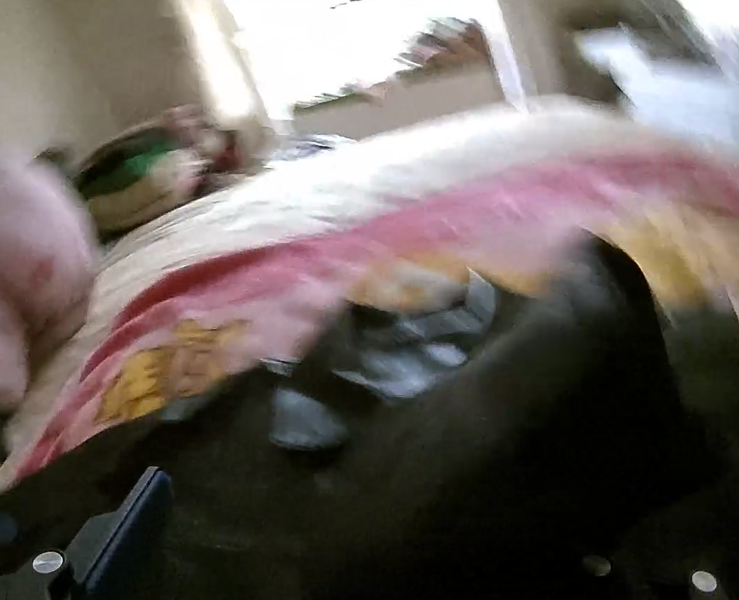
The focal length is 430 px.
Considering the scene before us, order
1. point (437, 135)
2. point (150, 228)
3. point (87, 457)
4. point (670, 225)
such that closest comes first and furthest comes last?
1. point (87, 457)
2. point (670, 225)
3. point (437, 135)
4. point (150, 228)

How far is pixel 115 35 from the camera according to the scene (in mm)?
2249

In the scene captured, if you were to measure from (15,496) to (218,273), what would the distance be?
46.1 centimetres

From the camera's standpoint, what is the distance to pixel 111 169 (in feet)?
5.72

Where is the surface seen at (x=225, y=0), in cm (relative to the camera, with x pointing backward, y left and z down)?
(-213.4, 81.7, -194.8)

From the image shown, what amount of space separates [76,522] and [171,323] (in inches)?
14.26

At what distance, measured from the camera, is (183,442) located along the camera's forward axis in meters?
0.30

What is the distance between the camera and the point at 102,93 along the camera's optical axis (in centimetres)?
240.2

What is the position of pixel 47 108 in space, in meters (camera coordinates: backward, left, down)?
(-1.900, 1.880, -1.275)

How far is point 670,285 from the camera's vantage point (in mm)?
316

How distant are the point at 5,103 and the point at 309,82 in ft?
6.57

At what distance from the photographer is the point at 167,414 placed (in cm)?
31.5

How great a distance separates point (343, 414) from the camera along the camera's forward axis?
0.28 m

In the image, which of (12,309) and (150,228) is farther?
(150,228)

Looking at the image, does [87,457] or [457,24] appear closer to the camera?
[87,457]

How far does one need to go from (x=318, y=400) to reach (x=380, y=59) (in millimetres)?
2829

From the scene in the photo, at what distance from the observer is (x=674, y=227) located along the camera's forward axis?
39.3 centimetres

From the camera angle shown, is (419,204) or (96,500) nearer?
(96,500)

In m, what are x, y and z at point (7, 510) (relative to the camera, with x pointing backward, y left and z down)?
(-0.276, 0.359, 0.198)

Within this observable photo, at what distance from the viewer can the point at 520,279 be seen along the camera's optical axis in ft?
1.31

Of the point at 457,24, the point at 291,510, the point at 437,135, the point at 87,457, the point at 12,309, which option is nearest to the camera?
the point at 291,510

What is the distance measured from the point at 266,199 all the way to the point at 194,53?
182.2 cm

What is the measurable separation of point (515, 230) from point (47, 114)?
2.73 meters
